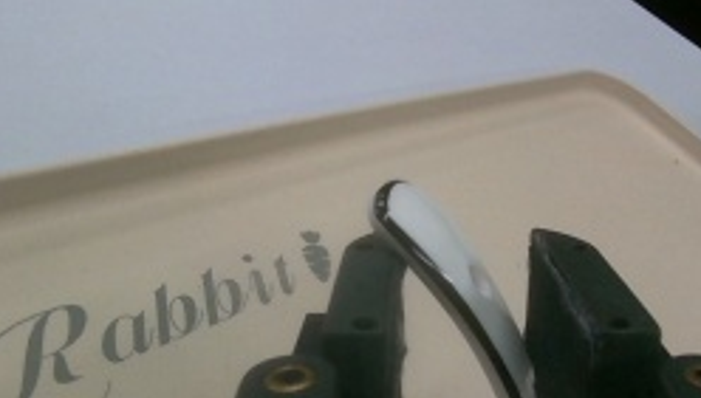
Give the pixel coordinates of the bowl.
I don't see any bowl in this image.
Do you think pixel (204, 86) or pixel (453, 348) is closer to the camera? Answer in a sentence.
Pretty sure it's pixel (453, 348).
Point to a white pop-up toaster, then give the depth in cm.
I'd need a view that shows the white pop-up toaster, and this one doesn't.
